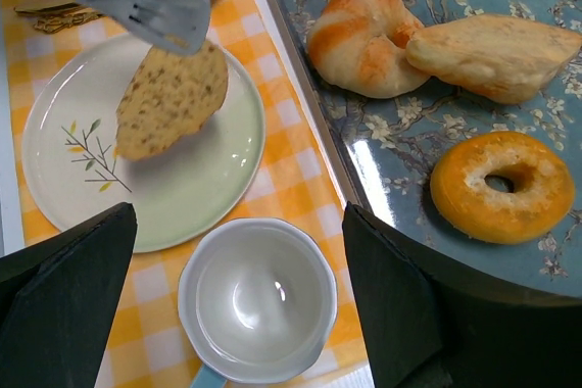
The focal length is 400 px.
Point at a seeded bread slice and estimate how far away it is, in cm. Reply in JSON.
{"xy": [175, 92], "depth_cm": 29.6}
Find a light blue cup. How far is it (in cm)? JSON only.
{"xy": [258, 286], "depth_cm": 24.8}
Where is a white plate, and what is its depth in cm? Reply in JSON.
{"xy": [184, 189], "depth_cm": 33.1}
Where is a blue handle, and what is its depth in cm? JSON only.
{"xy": [206, 387], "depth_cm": 20.2}
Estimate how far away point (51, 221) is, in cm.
32.2
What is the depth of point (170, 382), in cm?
27.9
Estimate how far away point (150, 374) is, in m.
0.28
